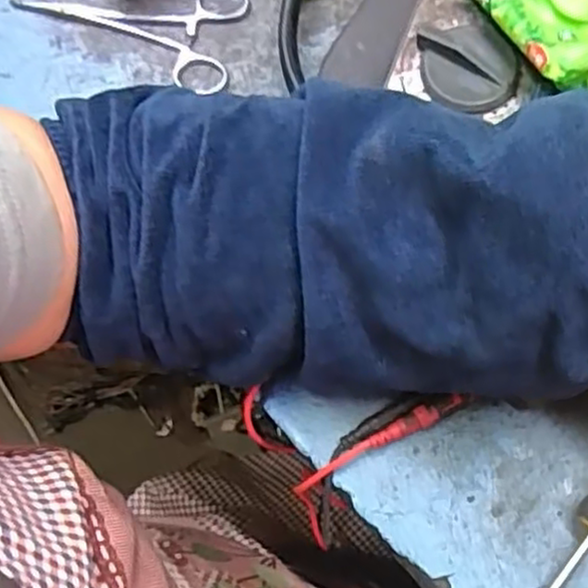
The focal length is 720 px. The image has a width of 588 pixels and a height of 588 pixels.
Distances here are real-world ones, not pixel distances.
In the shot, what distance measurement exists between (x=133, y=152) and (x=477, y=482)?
197 mm

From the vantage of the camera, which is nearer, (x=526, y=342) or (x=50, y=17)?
(x=526, y=342)

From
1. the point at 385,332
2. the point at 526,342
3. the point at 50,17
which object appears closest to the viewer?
the point at 526,342

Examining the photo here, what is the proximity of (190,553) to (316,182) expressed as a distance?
0.729 ft

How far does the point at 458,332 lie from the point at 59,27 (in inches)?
12.29

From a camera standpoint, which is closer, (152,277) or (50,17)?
(152,277)

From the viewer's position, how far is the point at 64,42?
45.1 centimetres

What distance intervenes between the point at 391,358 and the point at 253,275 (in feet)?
0.199

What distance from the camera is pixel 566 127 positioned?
0.218m

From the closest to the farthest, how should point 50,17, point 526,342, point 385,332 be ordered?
point 526,342 → point 385,332 → point 50,17

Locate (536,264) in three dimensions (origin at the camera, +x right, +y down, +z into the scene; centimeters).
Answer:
(7.7, -0.9, 21.8)

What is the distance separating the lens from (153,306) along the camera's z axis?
29.5 cm

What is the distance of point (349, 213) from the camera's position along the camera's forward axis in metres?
0.253

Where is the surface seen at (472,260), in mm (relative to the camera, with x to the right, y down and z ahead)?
(60, -10, 232)

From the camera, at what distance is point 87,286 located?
285 millimetres

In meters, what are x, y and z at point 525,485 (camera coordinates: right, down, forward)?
(0.108, 0.089, 0.312)

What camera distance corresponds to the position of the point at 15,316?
0.907ft

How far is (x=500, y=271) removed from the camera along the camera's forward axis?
0.744 feet

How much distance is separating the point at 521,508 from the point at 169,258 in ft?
0.611

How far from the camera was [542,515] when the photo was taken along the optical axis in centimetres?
30.5

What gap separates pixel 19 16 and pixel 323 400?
0.908ft

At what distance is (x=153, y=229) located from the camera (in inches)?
11.19

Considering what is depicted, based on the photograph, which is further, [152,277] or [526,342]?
[152,277]
